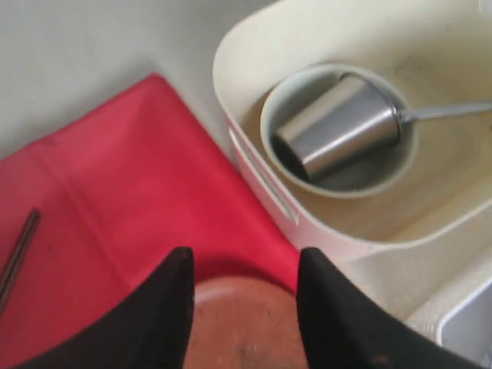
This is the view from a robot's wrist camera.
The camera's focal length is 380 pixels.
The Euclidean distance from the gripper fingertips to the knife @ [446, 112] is 33.0 cm.
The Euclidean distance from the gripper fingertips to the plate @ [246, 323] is 20.3 cm.
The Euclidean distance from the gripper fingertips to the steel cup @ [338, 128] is 20.4 cm.
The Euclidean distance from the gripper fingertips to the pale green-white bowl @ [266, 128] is 20.9 cm.
